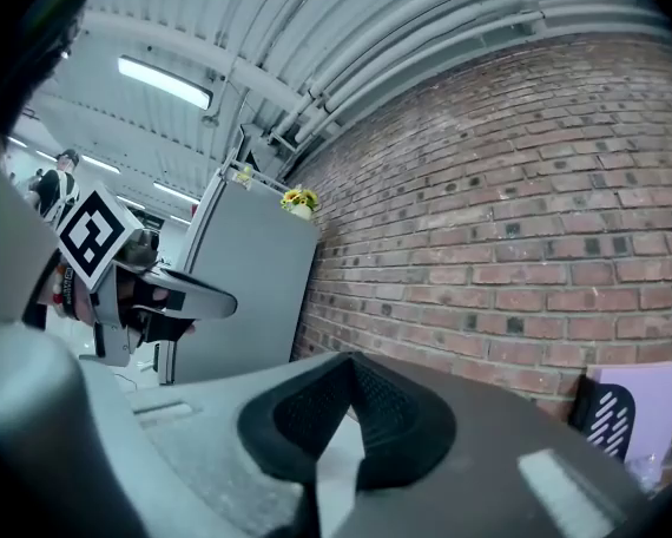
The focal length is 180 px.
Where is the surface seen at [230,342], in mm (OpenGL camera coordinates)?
(-423, -294, -636)

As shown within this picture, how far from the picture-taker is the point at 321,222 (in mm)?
1092

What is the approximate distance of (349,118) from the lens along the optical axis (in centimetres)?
130.3

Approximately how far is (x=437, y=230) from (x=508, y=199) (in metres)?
0.225

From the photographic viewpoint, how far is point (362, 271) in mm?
695

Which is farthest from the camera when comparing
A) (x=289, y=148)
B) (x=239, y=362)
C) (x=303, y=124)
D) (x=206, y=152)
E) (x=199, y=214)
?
(x=206, y=152)

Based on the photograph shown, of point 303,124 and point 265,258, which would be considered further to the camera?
point 303,124

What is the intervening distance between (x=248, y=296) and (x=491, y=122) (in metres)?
1.161

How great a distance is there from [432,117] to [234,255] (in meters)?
1.080

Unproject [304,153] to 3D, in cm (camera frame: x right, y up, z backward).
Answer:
(-38.3, 134.4, -186.2)

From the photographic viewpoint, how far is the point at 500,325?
30.4 cm

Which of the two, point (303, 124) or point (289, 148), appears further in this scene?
point (289, 148)

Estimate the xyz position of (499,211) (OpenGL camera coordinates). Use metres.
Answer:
(0.437, 0.153, -0.356)

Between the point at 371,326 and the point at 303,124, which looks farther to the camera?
the point at 303,124

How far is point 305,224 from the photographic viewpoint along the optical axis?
2.834 feet

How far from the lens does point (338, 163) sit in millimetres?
1175

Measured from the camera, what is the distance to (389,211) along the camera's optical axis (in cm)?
67.4

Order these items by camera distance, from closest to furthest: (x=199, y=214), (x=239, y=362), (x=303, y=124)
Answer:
(x=199, y=214) → (x=239, y=362) → (x=303, y=124)

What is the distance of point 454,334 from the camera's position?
38.1 centimetres

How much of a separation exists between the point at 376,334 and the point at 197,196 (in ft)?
16.497

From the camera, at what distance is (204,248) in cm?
58.3

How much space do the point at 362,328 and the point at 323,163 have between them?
1414mm

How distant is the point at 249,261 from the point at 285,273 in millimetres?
172
